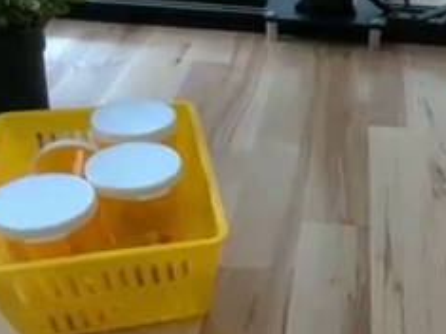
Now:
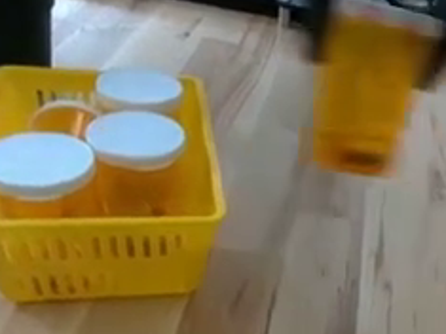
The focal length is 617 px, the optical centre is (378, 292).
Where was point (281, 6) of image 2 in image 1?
[268, 21]
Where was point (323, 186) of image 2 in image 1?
[325, 195]
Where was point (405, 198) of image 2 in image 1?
[408, 197]
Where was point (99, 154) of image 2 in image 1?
[99, 189]
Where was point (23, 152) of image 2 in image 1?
[26, 196]
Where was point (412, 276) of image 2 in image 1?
[422, 274]
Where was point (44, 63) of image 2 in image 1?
[42, 106]
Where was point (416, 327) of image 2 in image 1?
[431, 325]
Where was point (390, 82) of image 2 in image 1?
moved
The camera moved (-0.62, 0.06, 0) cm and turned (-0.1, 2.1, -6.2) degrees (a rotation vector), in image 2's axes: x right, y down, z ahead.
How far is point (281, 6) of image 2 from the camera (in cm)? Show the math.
Match in image 1: (268, 21)
Lens distortion: small
With the camera's turn undone = (268, 21) rotated by (0.1, -2.1, 6.2) degrees = (275, 6)
Shift in x = 275 - 281 = -6 px, too small to triangulate
Depth ≈ 63.5 cm
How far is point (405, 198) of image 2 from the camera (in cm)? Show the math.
Match in image 1: (408, 197)
Lens distortion: small
With the camera's turn undone = (408, 197) rotated by (0.1, -2.1, 6.2) degrees = (396, 199)
Shift in x = 396 - 405 = -9 px, too small to triangulate
Depth ≈ 42.7 cm
